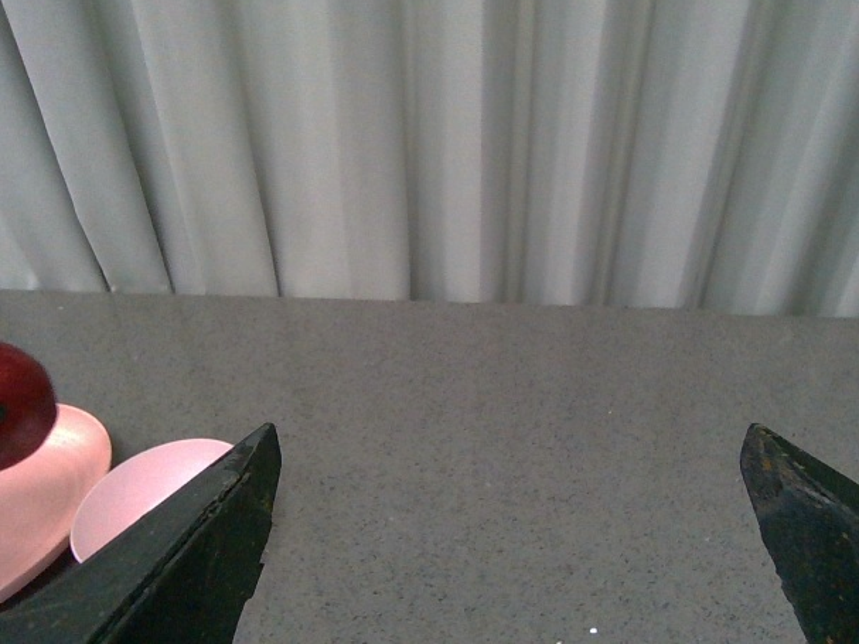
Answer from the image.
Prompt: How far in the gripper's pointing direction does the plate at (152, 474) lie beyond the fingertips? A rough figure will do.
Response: ~24 cm

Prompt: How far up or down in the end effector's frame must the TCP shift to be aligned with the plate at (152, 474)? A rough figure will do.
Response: down 26 cm

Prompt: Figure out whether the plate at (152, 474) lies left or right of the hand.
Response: left

